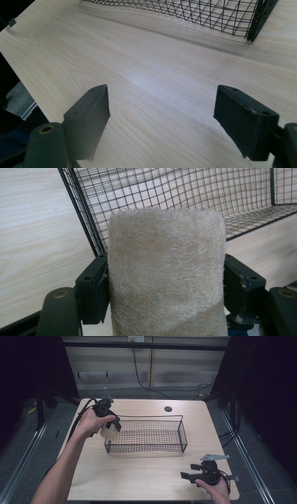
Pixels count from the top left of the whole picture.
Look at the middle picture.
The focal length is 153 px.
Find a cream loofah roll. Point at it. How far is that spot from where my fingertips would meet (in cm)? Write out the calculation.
Where the fingertips would meet: at (161, 262), depth ≈ 11.4 cm
Cream loofah roll: at (167, 273), depth ≈ 6.4 cm
Forward = object depth - fingertip depth = 6.4 - 11.4 = -5.0 cm
Right of the fingertips ≈ -0.2 cm
Down from the fingertips ≈ 0.1 cm
Total distance = √(forward² + right² + down²) = √((-5.0)² + (-0.2)² + 0.1²) = 5.0 cm
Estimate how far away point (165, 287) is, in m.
0.064
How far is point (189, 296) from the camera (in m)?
0.065
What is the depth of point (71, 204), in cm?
21.1
